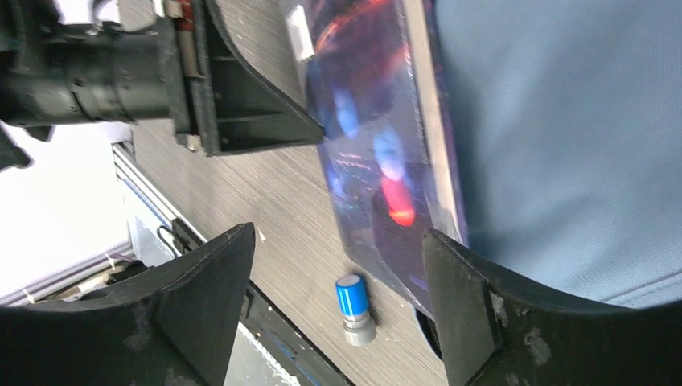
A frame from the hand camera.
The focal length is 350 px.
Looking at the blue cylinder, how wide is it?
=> A grasp on the blue cylinder requires a jaw opening of about 2.7 centimetres.
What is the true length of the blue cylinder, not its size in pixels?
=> The longest side of the blue cylinder is approximately 3.9 centimetres.
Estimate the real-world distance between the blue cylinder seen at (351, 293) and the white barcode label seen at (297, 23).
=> The blue cylinder seen at (351, 293) and the white barcode label seen at (297, 23) are 23.6 centimetres apart.
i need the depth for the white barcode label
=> Judging by eye, the white barcode label is 25.7 centimetres from the camera.
